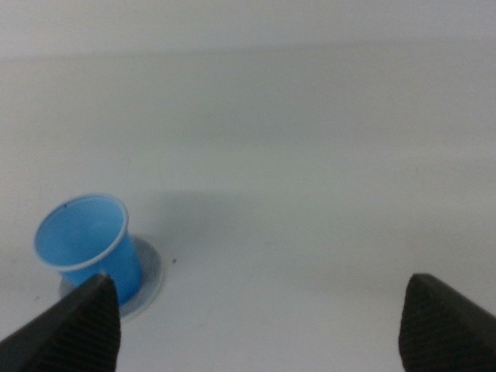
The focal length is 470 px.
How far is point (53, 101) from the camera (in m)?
0.62
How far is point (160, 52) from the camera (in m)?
0.65
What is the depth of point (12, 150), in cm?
55.6
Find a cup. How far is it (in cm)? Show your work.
Pixel: (87, 240)
Edges: (55, 209), (141, 280)
Size in pixels = √((141 − 55)² + (280 − 209)²) = 112 px
True size ≈ 8.9 cm
Depth = focal length × true size ÷ size in pixels = 470 × 8.9 ÷ 112 = 37.3 cm
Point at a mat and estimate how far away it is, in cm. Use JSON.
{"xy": [151, 274], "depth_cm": 39.7}
